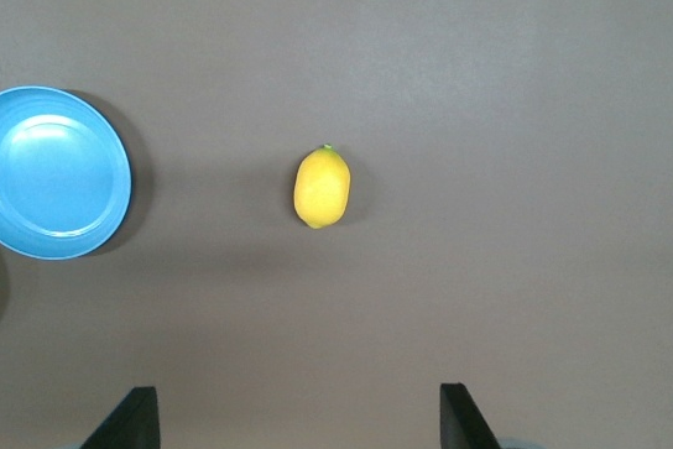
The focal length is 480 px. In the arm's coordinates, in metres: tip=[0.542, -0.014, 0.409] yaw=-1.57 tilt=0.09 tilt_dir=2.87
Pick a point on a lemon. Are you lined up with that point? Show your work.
Lemon: pixel (322, 187)
Spot straight below the gripper: (326, 206)
Gap right in the picture ≈ -0.005 m
Gap up in the picture ≈ 0.021 m
Picture right, in the arm's axes = (cos(yaw), sin(yaw)) = (cos(-1.57), sin(-1.57)) = (0.001, -1.000)
Picture up, in the arm's axes = (-sin(yaw), cos(yaw)) = (1.000, 0.001)
Move = gap right × picture right + gap up × picture up = -0.005 × (0.001, -1.000) + 0.021 × (1.000, 0.001) = (0.021, 0.005) m
New position = tip + move = (0.542, -0.014) + (0.021, 0.005) = (0.563, -0.009) m
Length of the move = √(0.021² + 0.005²) = 0.022 m
Lined up (within 0.02 m)? 0.022 ≥ 0.02, so no
